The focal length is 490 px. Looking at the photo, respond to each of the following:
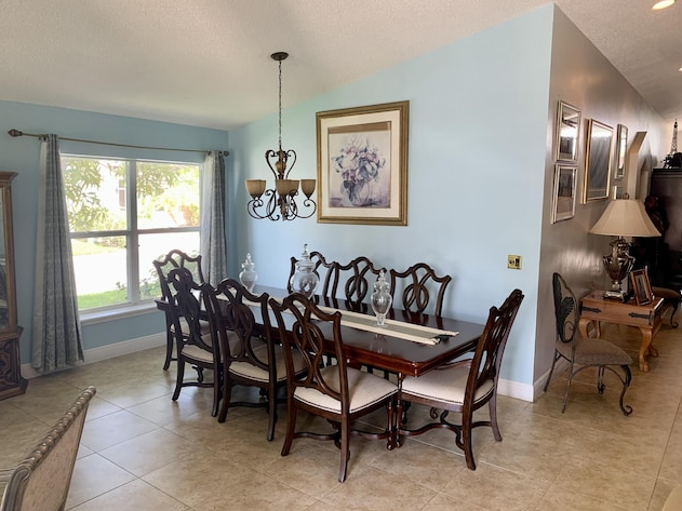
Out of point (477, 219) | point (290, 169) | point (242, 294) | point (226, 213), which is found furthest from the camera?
point (226, 213)

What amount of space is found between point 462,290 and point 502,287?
33cm

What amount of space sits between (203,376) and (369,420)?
5.06 feet

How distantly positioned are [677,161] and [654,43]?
3550 millimetres

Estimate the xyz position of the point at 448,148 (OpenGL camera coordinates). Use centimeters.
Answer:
(86, 86, -394)

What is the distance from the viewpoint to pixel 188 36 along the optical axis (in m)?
3.20

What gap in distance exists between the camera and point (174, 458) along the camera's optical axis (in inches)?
113

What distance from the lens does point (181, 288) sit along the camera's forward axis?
344 centimetres

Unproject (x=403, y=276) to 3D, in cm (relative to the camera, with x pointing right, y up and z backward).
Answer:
(50, -16, -389)

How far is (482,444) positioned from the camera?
304cm

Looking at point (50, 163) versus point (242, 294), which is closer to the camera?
point (242, 294)

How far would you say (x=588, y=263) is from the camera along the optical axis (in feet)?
15.6

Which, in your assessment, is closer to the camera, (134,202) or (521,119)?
(521,119)

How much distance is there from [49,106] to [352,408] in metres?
3.57

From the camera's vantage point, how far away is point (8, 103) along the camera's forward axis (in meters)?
3.87

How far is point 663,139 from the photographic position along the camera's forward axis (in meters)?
8.14

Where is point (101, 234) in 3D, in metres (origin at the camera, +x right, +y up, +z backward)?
(-2.29, 0.20, -4.67)

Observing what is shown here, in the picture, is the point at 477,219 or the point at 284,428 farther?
the point at 477,219

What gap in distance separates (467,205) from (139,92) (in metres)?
2.84

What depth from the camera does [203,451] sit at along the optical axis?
2.96m

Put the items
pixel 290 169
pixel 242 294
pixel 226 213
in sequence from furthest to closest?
pixel 226 213 → pixel 290 169 → pixel 242 294

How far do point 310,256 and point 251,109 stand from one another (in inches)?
65.0

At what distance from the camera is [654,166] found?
7.48m
